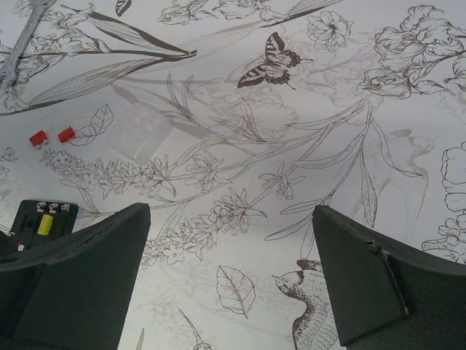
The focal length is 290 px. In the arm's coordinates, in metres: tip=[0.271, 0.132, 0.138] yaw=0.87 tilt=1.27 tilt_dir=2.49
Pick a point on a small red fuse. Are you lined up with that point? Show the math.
Small red fuse: at (38, 140)
Where the gripper would land if it went straight down: (250, 249)
Offset right in the picture ≈ -0.257 m
Offset up in the picture ≈ 0.133 m
Picture right, in the arm's axes = (cos(yaw), sin(yaw)) = (cos(0.87), sin(0.87)) = (0.645, 0.764)
Picture up, in the arm's axes = (-sin(yaw), cos(yaw)) = (-0.764, 0.645)
Move = offset right × picture right + offset up × picture up = -0.257 × (0.645, 0.764) + 0.133 × (-0.764, 0.645) = (-0.267, -0.111) m
Target = tip + move = (0.271, 0.132) + (-0.267, -0.111) = (0.004, 0.021) m
Length of the move = √((-0.267)² + (-0.111)²) = 0.289 m
Lined up (within 0.02 m)? 0.289 ≥ 0.02, so no
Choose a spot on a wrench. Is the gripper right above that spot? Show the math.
Wrench: at (5, 78)
Where the gripper would land if it went straight down: (250, 249)
Offset right in the picture ≈ -0.336 m
Offset up in the picture ≈ 0.236 m
Picture right, in the arm's axes = (cos(yaw), sin(yaw)) = (cos(0.87), sin(0.87)) = (0.645, 0.764)
Picture up, in the arm's axes = (-sin(yaw), cos(yaw)) = (-0.764, 0.645)
Move = offset right × picture right + offset up × picture up = -0.336 × (0.645, 0.764) + 0.236 × (-0.764, 0.645) = (-0.397, -0.104) m
Target = tip + move = (0.271, 0.132) + (-0.397, -0.104) = (-0.126, 0.028) m
Length of the move = √((-0.397)² + (-0.104)²) = 0.410 m
Lined up (within 0.02 m)? 0.410 ≥ 0.02, so no
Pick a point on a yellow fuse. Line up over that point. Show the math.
Yellow fuse: at (46, 222)
Where the gripper would land if it went straight down: (250, 249)
Offset right in the picture ≈ -0.196 m
Offset up in the picture ≈ 0.023 m
Picture right, in the arm's axes = (cos(yaw), sin(yaw)) = (cos(0.87), sin(0.87)) = (0.645, 0.764)
Picture up, in the arm's axes = (-sin(yaw), cos(yaw)) = (-0.764, 0.645)
Move = offset right × picture right + offset up × picture up = -0.196 × (0.645, 0.764) + 0.023 × (-0.764, 0.645) = (-0.144, -0.135) m
Target = tip + move = (0.271, 0.132) + (-0.144, -0.135) = (0.127, -0.003) m
Length of the move = √((-0.144)² + (-0.135)²) = 0.197 m
Lined up before moving (within 0.02 m)? 0.197 ≥ 0.02, so no
